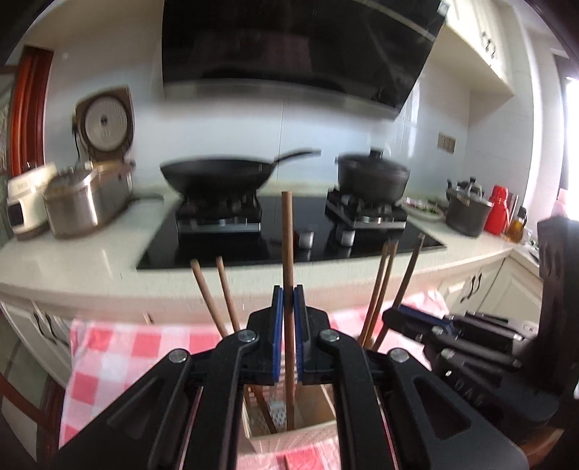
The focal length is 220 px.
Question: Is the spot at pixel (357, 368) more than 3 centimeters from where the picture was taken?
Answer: Yes.

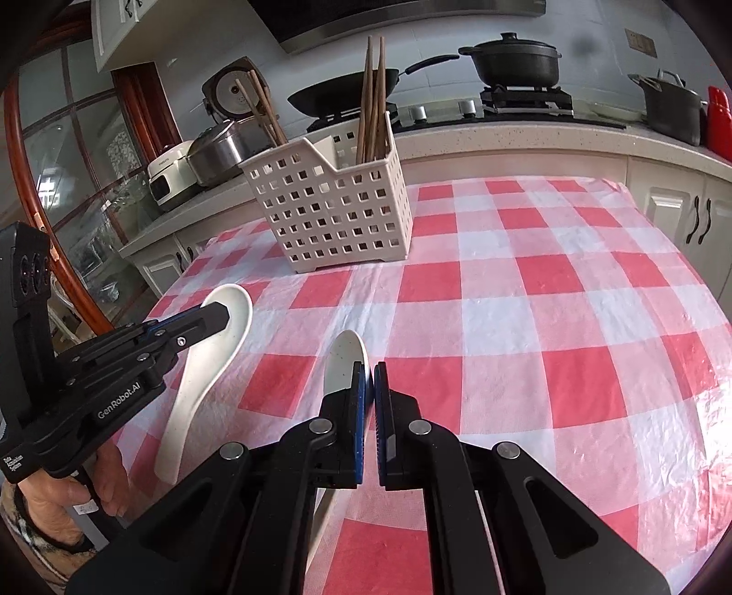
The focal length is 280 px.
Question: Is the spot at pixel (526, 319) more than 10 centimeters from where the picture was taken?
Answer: Yes.

